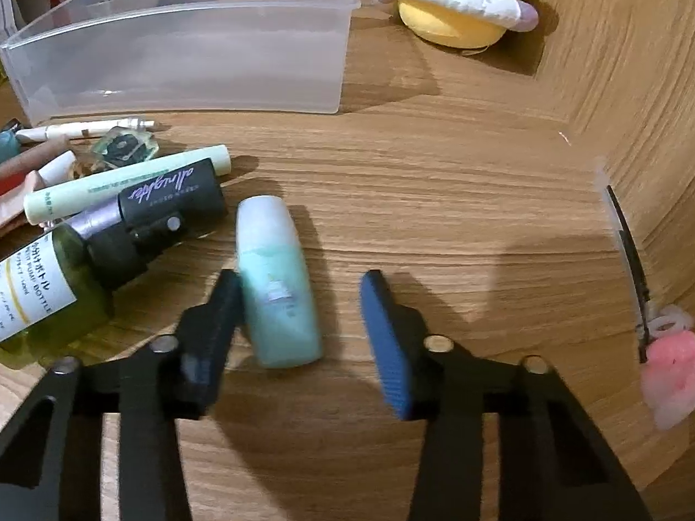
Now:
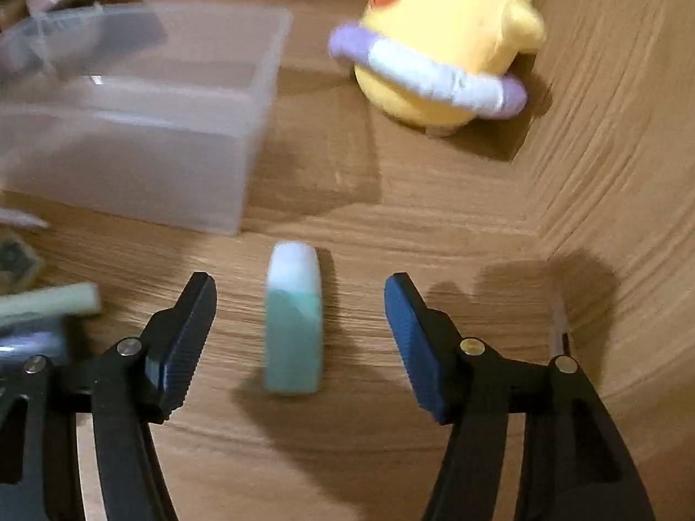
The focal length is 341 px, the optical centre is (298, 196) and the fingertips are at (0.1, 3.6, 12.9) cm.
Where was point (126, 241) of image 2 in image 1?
[239, 126]
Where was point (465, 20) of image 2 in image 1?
out of view
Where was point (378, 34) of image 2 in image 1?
out of view
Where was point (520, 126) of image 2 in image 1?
[536, 46]
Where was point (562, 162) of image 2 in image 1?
[575, 60]
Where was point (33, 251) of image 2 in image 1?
[147, 138]
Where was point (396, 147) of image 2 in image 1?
[442, 62]
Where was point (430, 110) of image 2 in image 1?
[464, 28]
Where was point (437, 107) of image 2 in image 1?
[472, 21]
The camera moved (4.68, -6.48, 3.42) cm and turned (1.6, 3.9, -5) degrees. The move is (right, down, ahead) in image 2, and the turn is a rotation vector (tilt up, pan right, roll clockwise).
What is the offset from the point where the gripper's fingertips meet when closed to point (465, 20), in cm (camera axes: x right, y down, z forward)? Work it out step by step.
Match in image 1: out of view, so can't triangulate
Depth by eye ≈ 17.5 cm
Right of the camera ≈ 10.6 cm
Down from the camera ≈ -11.1 cm
From the fingertips = (right, down, depth) − fingertips = (10.6, -11.1, 17.5) − (0.1, 3.6, 12.9) = (10.5, -14.7, 4.6) cm
If I closed now, would that point be between the fingertips? no
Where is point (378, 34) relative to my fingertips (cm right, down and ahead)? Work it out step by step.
Match in image 1: out of view, so can't triangulate
Depth by eye ≈ 19.7 cm
Right of the camera ≈ 5.2 cm
Down from the camera ≈ -10.4 cm
From the fingertips = (right, down, depth) − fingertips = (5.2, -10.4, 19.7) − (0.1, 3.6, 12.9) = (5.1, -14.0, 6.8) cm
If I closed now, would that point be between the fingertips? no
